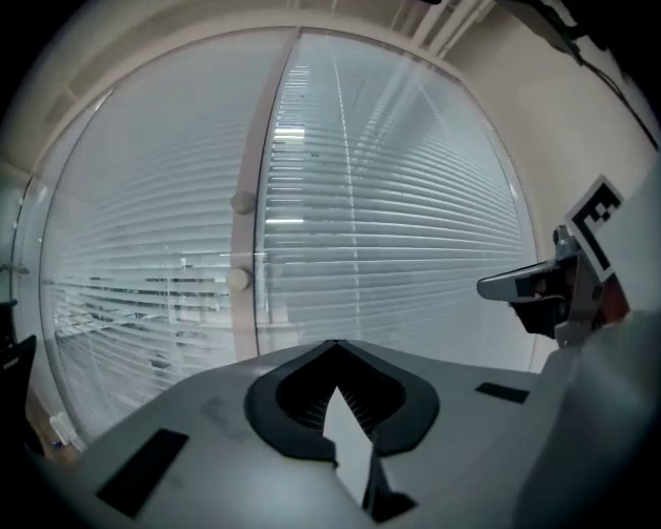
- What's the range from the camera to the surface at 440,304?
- 28.2 cm.
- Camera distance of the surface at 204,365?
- 18.9 cm.
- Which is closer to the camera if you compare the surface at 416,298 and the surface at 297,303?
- The surface at 297,303.
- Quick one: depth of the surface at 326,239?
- 25.1 cm.
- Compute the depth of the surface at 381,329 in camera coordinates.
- 25.4 cm.
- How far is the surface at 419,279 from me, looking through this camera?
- 27.8 cm.
